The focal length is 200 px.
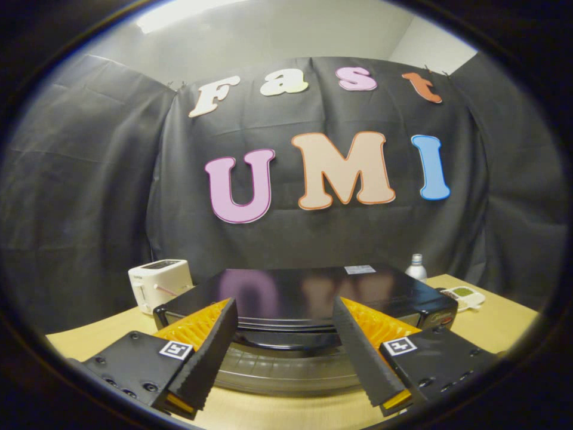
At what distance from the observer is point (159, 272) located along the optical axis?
42.7 cm

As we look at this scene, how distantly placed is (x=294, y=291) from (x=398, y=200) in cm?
56.2

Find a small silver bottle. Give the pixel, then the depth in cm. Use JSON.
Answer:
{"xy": [416, 267], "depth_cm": 36.8}

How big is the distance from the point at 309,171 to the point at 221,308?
0.605 m

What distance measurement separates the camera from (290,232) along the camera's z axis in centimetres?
66.9

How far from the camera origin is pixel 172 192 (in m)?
0.770

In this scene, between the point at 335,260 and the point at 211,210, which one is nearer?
the point at 335,260

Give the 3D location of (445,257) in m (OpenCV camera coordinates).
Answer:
(0.634, 0.186, 0.566)

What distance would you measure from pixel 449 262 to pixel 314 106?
2.991 feet

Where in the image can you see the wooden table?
[498, 325]

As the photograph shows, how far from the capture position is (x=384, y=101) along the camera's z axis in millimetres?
615

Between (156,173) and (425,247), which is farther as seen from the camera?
(156,173)

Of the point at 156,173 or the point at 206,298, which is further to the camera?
the point at 156,173

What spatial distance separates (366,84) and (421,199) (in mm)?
633

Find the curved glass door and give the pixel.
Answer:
(283,373)

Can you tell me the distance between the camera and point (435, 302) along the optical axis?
138 mm

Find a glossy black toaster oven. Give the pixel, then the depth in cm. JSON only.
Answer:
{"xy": [307, 289], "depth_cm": 23.7}

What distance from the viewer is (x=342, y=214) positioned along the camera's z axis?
2.093 ft

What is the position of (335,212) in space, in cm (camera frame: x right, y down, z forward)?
(16.5, -0.9, 64.2)

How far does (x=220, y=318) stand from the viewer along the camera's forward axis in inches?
4.08

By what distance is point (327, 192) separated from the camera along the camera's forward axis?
0.647m

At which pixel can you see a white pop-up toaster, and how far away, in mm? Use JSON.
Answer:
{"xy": [159, 283], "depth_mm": 412}
